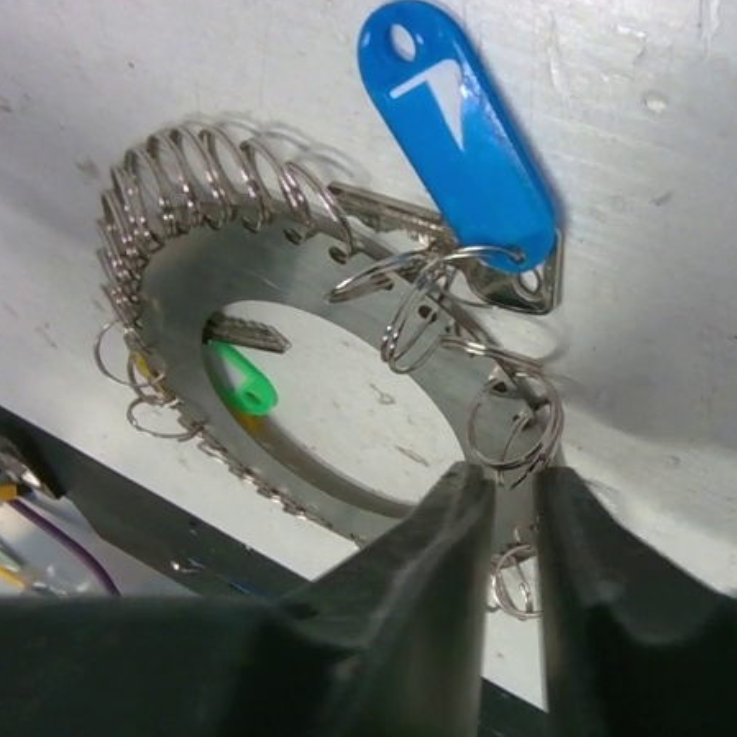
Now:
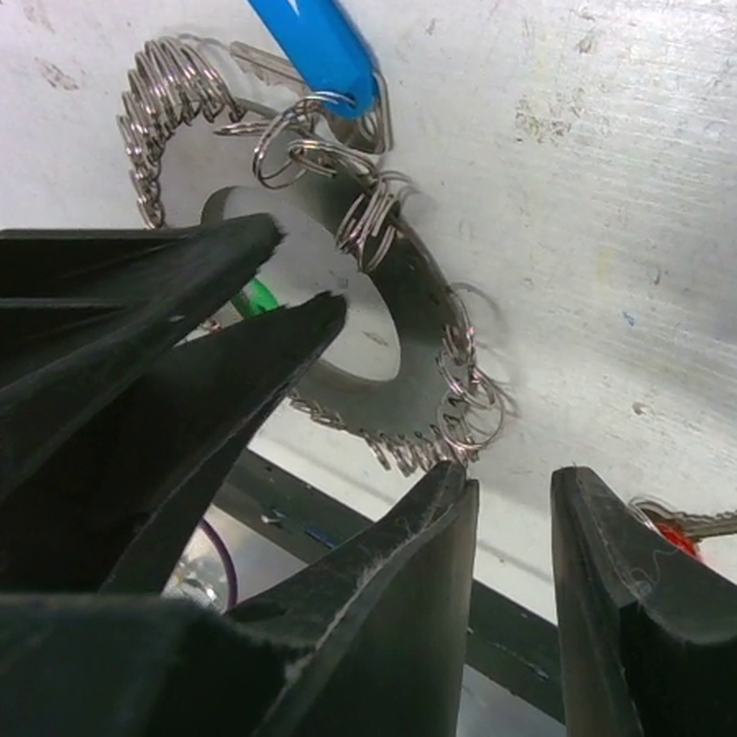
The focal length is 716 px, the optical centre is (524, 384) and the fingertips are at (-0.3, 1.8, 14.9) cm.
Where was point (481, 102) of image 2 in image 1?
[702, 290]
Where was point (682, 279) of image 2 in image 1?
out of view
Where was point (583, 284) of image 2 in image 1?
out of view
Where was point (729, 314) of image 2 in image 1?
out of view
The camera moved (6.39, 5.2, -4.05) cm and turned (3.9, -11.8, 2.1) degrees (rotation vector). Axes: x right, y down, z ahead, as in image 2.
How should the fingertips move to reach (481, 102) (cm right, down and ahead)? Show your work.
In image 1: (702, 290)
Lens distortion: small
With the camera's turn undone = (702, 290) rotated by (-3.9, 11.8, -2.1) degrees = (865, 324)
Parallax in x = 865 − 481 = 384 px
Pixels from centre = 865 − 524 = 341 px
Depth = (focal length × move right − pixels from centre × move ahead) ÷ parallax = (716 × 6.39 − 341 × (-4.05)) ÷ 384 = (4575.24 − (-1381.05)) ÷ 384 = 5956.29 ÷ 384 = 15.5 cm
Right of the camera = (x − centre x) × depth ÷ focal length = (481 − 524) × 15.5 ÷ 716 = -0.9 cm
Down from the camera = (y − centre y) × depth ÷ focal length = (102 − 384) × 15.5 ÷ 716 = -6.1 cm
Offset = (right, down, depth) − fingertips = (-0.9, -6.1, 15.5) − (-0.3, 1.8, 14.9) = (-0.6, -7.9, 0.6) cm
Is that point where the fingertips would close? no
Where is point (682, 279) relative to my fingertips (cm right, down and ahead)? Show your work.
In image 1: out of view, so can't triangulate
Depth ≈ 15.7 cm
Right of the camera = (x − centre x) × depth ÷ focal length = (682 − 524) × 15.7 ÷ 716 = 3.5 cm
Down from the camera = (y − centre y) × depth ÷ focal length = (279 − 384) × 15.7 ÷ 716 = -2.3 cm
Offset = (right, down, depth) − fingertips = (3.5, -2.3, 15.7) − (-0.3, 1.8, 14.9) = (3.8, -4.1, 0.8) cm
Is that point where the fingertips would close? no
